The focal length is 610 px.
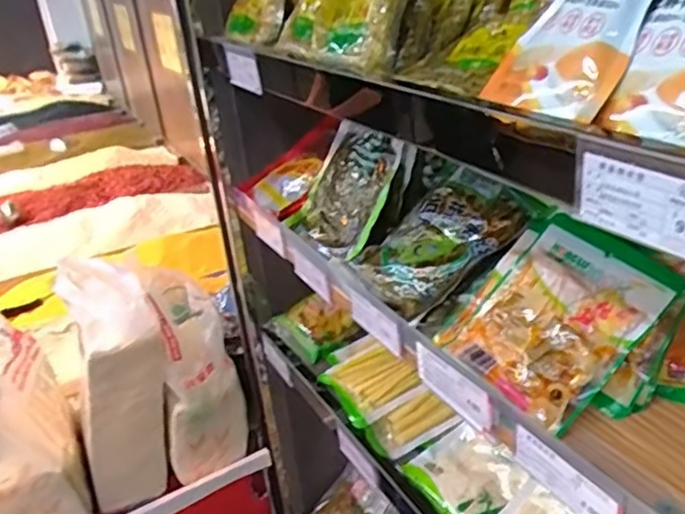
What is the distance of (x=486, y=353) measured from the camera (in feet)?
1.70

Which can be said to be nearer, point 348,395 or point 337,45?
point 337,45

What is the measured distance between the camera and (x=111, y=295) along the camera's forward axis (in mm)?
1021

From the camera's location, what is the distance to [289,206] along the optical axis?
2.832 feet

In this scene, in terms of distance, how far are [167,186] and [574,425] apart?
2.34 m

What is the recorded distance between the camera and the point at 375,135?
0.76 metres

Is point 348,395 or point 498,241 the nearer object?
point 498,241

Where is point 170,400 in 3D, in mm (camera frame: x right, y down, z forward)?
(-299, 250, 1089)

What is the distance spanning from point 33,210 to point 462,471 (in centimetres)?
219.7

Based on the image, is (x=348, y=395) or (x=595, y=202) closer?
(x=595, y=202)

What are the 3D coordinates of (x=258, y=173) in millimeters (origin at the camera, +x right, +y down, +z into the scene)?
(-129, -130, 964)

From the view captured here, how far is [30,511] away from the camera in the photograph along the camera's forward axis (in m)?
1.04

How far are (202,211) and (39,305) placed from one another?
0.79 metres

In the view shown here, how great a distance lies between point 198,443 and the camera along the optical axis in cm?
114.2

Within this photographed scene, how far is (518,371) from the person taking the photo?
490 mm

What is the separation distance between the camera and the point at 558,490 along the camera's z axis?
423 millimetres

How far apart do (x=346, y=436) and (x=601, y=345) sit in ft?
1.41

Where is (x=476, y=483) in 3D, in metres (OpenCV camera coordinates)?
(0.155, 0.262, 0.695)

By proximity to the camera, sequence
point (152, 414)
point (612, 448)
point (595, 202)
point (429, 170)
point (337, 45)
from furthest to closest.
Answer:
point (152, 414) → point (429, 170) → point (337, 45) → point (612, 448) → point (595, 202)

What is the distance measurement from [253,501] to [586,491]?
0.99m

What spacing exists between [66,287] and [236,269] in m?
0.31

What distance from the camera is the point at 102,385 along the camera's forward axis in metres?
1.05

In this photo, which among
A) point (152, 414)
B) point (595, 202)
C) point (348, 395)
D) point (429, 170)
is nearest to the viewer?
point (595, 202)
